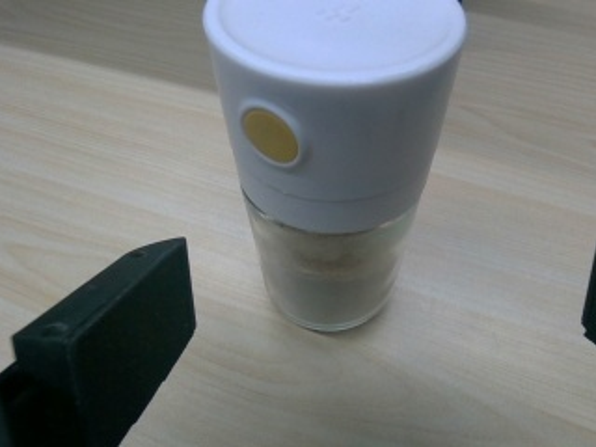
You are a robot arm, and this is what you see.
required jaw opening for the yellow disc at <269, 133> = 17 mm
